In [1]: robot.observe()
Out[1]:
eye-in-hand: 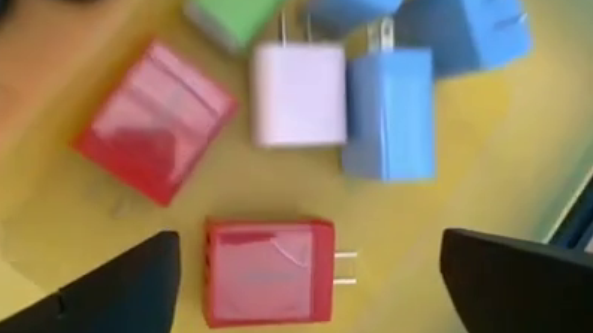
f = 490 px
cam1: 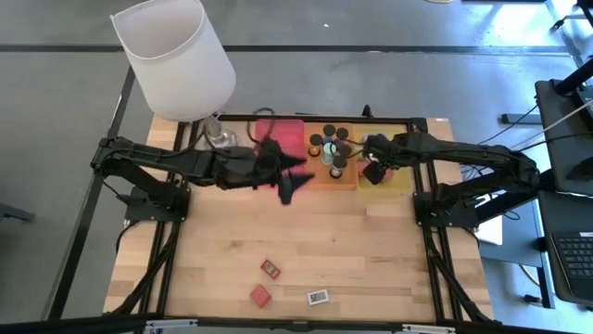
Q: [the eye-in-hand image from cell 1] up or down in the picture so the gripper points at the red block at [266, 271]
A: The answer is down.
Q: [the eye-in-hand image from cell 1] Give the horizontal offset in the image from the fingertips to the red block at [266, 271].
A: 0.5 inches to the left.
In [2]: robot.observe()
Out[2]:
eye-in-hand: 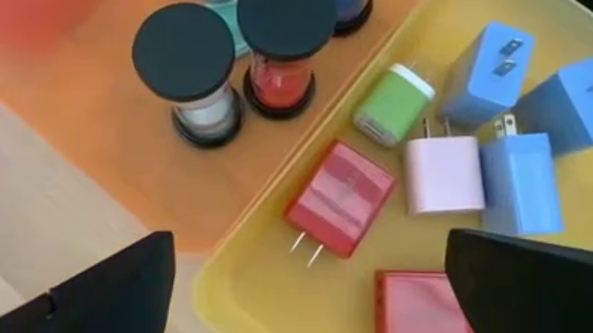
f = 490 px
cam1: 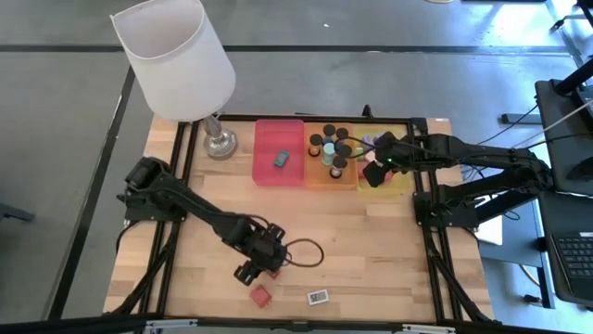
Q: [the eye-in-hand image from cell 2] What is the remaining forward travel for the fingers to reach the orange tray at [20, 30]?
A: Estimated 8.1 inches.
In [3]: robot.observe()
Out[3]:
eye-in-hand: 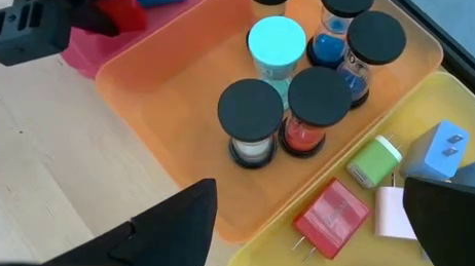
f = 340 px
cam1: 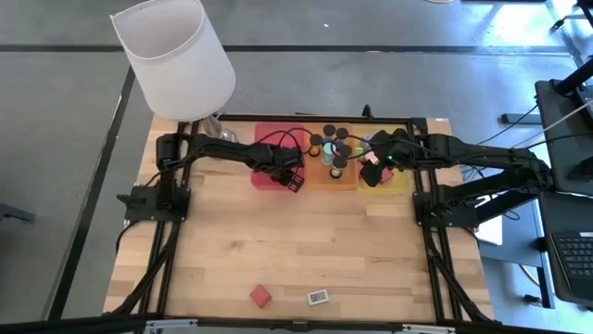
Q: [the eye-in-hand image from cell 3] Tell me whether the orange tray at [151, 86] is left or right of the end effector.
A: My answer: left.
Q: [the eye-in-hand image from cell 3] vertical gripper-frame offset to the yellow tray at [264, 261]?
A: You need 6.0 inches down.
